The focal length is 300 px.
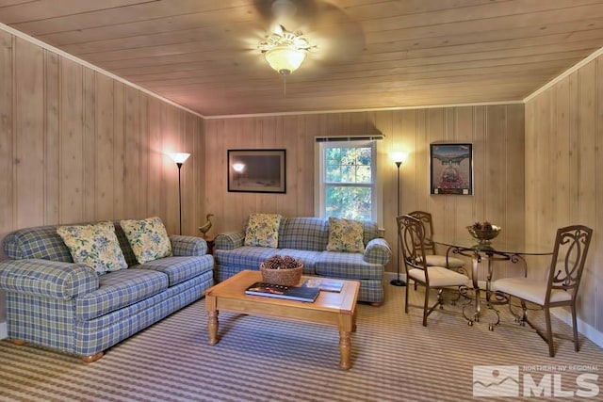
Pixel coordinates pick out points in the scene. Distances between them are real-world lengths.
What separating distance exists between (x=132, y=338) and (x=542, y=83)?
4.67 meters

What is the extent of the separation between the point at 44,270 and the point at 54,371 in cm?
68

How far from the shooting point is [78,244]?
101 inches

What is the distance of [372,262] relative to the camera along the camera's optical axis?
3.29m

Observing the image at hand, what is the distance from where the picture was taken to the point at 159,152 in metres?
3.98

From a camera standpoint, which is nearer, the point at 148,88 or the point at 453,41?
the point at 453,41

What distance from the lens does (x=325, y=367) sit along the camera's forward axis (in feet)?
6.99

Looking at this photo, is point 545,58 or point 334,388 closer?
point 334,388

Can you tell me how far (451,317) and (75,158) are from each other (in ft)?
13.0

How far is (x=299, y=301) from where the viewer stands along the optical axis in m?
2.21

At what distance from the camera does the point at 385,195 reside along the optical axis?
4.28m

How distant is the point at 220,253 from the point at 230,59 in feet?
7.32

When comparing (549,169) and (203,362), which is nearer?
(203,362)

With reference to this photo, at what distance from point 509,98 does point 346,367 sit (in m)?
3.72

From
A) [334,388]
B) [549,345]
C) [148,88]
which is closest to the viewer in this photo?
[334,388]

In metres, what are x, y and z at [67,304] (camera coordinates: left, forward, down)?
(1.65, 2.14, 0.73)

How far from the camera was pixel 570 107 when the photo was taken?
286cm

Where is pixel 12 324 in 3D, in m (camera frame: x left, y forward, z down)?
(2.24, 2.36, 0.96)

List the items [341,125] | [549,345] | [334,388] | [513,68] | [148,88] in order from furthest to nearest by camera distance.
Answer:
[341,125] > [148,88] > [513,68] > [549,345] > [334,388]

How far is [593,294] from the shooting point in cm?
256

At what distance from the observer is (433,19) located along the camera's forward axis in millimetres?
2037

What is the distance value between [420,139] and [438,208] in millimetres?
969

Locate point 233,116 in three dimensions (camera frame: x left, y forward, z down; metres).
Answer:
(1.08, 4.80, -1.34)
